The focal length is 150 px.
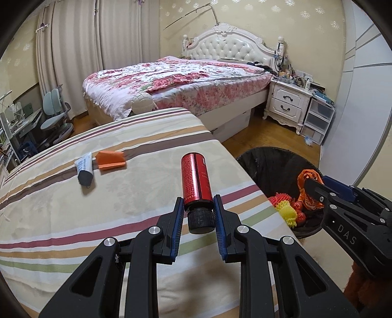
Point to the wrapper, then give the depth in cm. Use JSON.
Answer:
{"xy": [302, 180], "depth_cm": 15.3}

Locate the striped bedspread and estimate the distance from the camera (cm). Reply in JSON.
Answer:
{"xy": [123, 196], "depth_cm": 18.5}

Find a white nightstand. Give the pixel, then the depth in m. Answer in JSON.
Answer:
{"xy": [289, 105], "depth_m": 1.429}

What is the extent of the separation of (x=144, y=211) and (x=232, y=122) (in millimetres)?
1280

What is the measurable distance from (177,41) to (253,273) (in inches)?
138.87

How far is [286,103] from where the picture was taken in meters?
1.446

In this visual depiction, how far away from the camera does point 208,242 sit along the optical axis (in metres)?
0.143

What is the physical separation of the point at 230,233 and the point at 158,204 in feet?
0.405

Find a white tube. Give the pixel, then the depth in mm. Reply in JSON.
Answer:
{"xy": [85, 169], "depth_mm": 180}

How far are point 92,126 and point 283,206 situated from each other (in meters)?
2.319

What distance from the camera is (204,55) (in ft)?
6.933

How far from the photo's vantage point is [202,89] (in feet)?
2.518

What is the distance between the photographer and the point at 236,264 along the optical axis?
12.4 cm

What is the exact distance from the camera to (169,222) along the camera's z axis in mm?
85

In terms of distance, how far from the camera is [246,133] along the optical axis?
1499 mm

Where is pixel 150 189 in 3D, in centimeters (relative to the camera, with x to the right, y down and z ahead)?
(-6.4, 3.4, 19.4)

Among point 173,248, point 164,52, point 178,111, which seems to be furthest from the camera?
point 164,52

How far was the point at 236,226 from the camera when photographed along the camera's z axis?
0.263 ft

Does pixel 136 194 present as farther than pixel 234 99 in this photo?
No

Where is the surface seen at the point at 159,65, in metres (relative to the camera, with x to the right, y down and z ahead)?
(-0.534, -1.376, 1.710)

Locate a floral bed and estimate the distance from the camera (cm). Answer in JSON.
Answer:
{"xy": [176, 80], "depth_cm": 67.7}

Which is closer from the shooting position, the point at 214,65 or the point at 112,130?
the point at 112,130

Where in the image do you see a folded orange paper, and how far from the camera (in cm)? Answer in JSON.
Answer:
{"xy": [110, 160], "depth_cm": 22.1}
